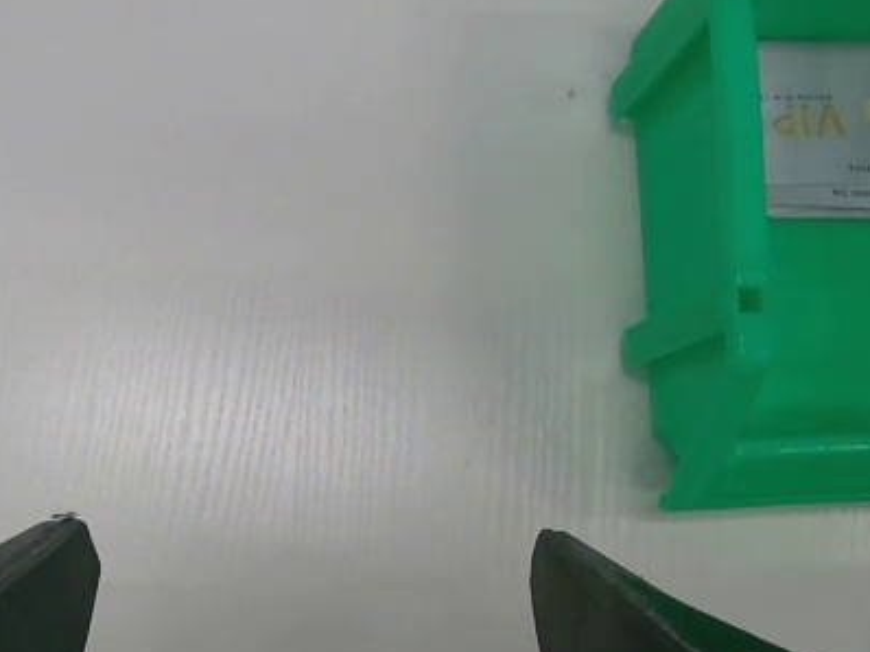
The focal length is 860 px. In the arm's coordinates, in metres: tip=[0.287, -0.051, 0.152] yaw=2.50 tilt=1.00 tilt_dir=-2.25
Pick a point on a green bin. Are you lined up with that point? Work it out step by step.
Green bin: pixel (829, 359)
Where the gripper would land if lowered vertically: (299, 537)
Offset right in the picture ≈ 0.189 m
Offset up in the picture ≈ 0.065 m
Picture right, in the arm's axes = (cos(yaw), sin(yaw)) = (cos(2.50), sin(2.50)) = (-0.801, 0.598)
Picture up, in the arm's axes = (-sin(yaw), cos(yaw)) = (-0.598, -0.801)
Move = offset right × picture right + offset up × picture up = 0.189 × (-0.801, 0.598) + 0.065 × (-0.598, -0.801) = (-0.190, 0.061) m
Goal = tip + move = (0.287, -0.051) + (-0.190, 0.061) = (0.097, 0.010) m
Distance to move = √((-0.190)² + 0.061²) = 0.200 m
Lined up (within 0.02 m)? 0.200 ≥ 0.02, so no
